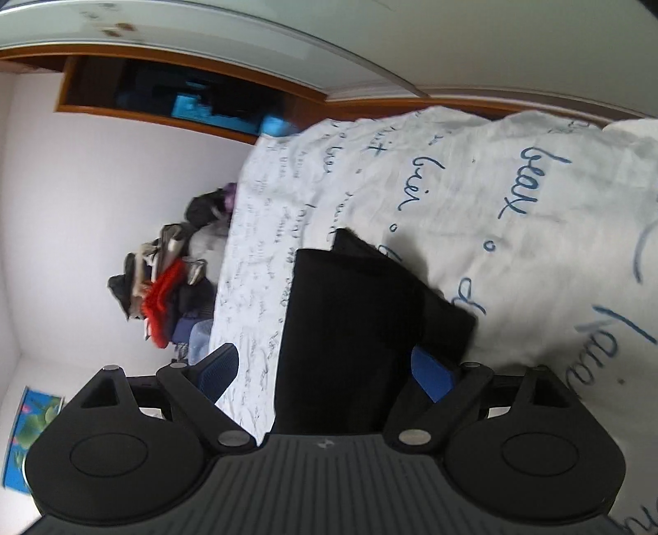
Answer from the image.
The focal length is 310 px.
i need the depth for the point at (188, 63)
1001 mm
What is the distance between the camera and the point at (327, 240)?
234 mm
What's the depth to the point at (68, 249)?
1993 mm
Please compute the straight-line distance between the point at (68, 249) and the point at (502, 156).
3015 mm
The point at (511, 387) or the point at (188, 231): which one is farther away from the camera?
The point at (188, 231)
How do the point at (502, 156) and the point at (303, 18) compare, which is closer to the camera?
The point at (502, 156)
